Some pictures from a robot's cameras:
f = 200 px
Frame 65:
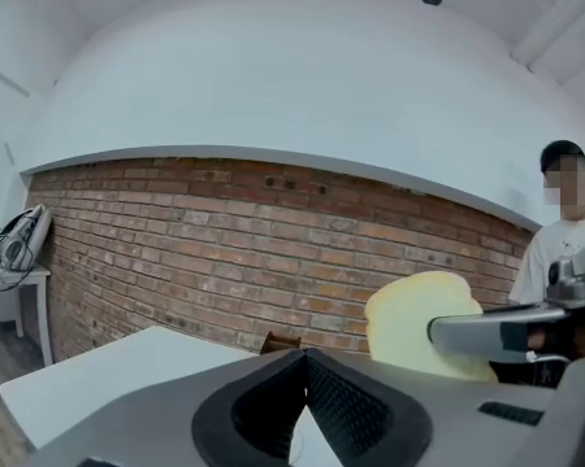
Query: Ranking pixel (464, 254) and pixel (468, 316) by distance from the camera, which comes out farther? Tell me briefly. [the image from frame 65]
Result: Pixel (464, 254) is the more distant one.
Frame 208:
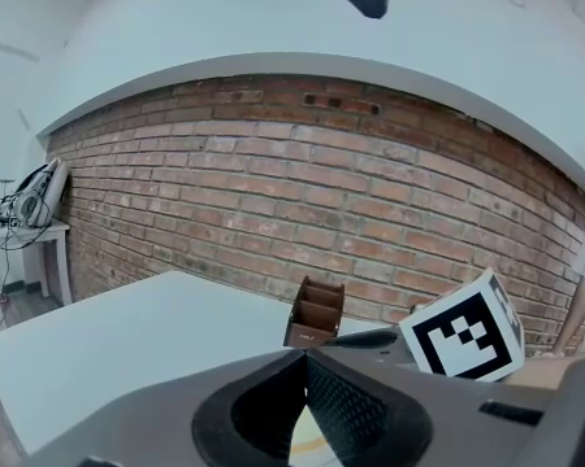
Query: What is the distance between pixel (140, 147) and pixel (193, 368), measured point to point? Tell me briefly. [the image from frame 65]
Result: Roughly 31.2 inches in a straight line.
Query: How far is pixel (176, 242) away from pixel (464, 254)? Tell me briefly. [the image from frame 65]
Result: Best guess: 44.9 inches.
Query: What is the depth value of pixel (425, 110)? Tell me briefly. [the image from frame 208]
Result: Estimated at 18.7 inches.
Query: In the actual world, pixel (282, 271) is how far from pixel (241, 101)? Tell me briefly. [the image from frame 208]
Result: Straight line: 22.3 inches.
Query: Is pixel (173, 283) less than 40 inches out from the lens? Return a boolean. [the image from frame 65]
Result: True
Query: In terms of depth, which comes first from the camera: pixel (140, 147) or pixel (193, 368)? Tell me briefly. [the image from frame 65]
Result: Pixel (193, 368) is closer to the camera.
